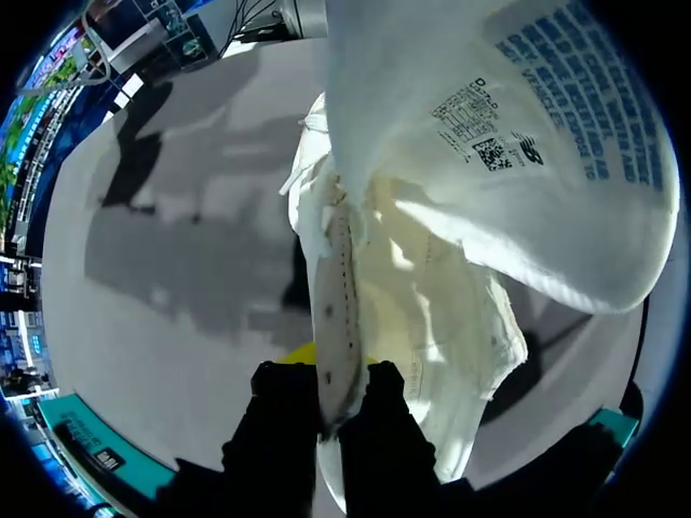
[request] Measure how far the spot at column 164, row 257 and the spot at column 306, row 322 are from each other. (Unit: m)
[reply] 0.152 m
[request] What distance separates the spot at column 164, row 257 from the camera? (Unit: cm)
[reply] 17.4 cm
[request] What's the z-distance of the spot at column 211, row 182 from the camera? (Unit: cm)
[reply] 18.0 cm
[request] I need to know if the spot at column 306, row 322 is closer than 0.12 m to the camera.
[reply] no
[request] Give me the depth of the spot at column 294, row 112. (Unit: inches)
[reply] 7.3 in
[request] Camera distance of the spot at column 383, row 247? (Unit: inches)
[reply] 6.2 in
